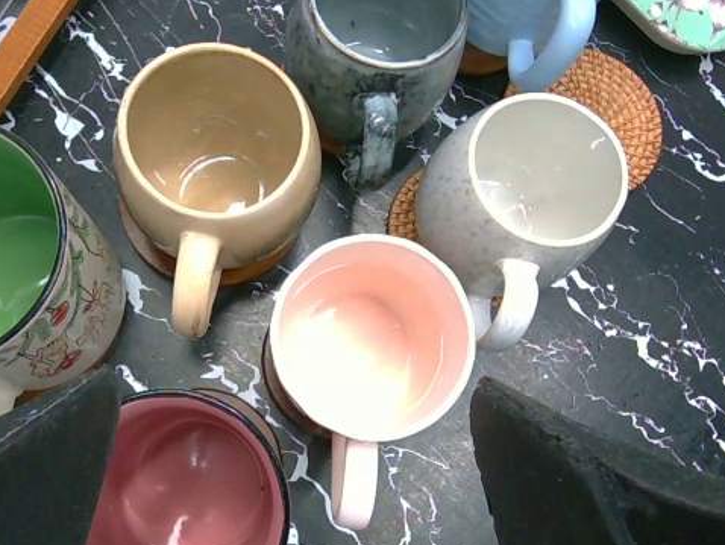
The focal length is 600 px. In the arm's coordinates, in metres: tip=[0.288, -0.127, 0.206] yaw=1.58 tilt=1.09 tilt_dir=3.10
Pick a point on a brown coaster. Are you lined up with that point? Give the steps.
Brown coaster: pixel (601, 82)
Where the gripper would land, going straight down: (264, 423)
Offset right in the picture ≈ 0.215 m
Offset up in the picture ≈ 0.221 m
Picture right, in the arm's axes = (cos(yaw), sin(yaw)) = (cos(1.58), sin(1.58)) = (-0.009, 1.000)
Picture up, in the arm's axes = (-sin(yaw), cos(yaw)) = (-1.000, -0.009)
Move = offset right × picture right + offset up × picture up = 0.215 × (-0.009, 1.000) + 0.221 × (-1.000, -0.009) = (-0.223, 0.213) m
New position = tip + move = (0.288, -0.127) + (-0.223, 0.213) = (0.065, 0.086) m
Length of the move = √((-0.223)² + 0.213²) = 0.308 m
Lined up (within 0.02 m)? 0.308 ≥ 0.02, so no
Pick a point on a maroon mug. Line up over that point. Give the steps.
Maroon mug: pixel (190, 530)
Where the gripper would land, going straight down: (264, 423)
Offset right in the picture ≈ -0.039 m
Offset up in the picture ≈ -0.057 m
Picture right, in the arm's axes = (cos(yaw), sin(yaw)) = (cos(1.58), sin(1.58)) = (-0.009, 1.000)
Picture up, in the arm's axes = (-sin(yaw), cos(yaw)) = (-1.000, -0.009)
Move = offset right × picture right + offset up × picture up = -0.039 × (-0.009, 1.000) + (-0.057) × (-1.000, -0.009) = (0.057, -0.038) m
New position = tip + move = (0.288, -0.127) + (0.057, -0.038) = (0.345, -0.165) m
Length of the move = √(0.057² + (-0.038)²) = 0.069 m
Already lined up (within 0.02 m)? 0.069 ≥ 0.02, so no
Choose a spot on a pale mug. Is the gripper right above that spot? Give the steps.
Pale mug: pixel (524, 189)
Where the gripper would land, going straight down: (264, 423)
Offset right in the picture ≈ 0.141 m
Offset up in the picture ≈ 0.129 m
Picture right, in the arm's axes = (cos(yaw), sin(yaw)) = (cos(1.58), sin(1.58)) = (-0.009, 1.000)
Picture up, in the arm's axes = (-sin(yaw), cos(yaw)) = (-1.000, -0.009)
Move = offset right × picture right + offset up × picture up = 0.141 × (-0.009, 1.000) + 0.129 × (-1.000, -0.009) = (-0.130, 0.140) m
New position = tip + move = (0.288, -0.127) + (-0.130, 0.140) = (0.158, 0.013) m
Length of the move = √((-0.130)² + 0.140²) = 0.191 m
Lined up (within 0.02 m)? 0.191 ≥ 0.02, so no
